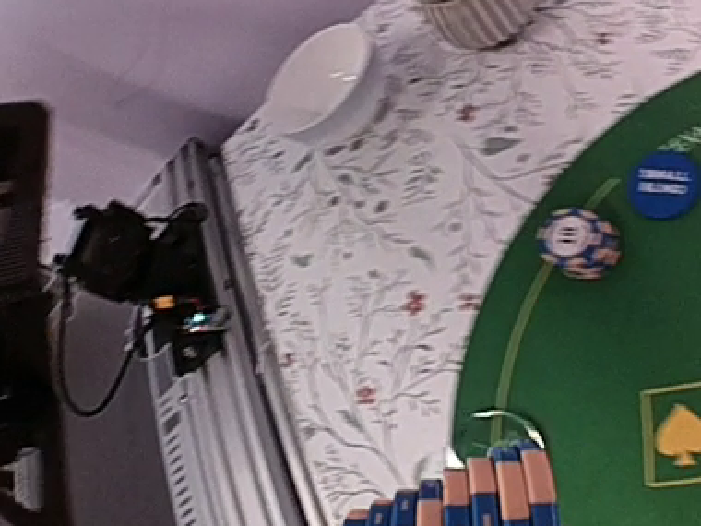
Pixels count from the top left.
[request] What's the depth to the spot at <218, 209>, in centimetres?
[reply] 68.0 cm
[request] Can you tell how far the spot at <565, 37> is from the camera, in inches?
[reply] 18.1 in
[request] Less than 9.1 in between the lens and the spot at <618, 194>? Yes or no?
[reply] No
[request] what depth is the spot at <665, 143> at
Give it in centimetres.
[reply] 37.1 cm
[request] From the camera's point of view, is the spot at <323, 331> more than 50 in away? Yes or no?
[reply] No
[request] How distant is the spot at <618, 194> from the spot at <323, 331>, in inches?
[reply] 10.0 in
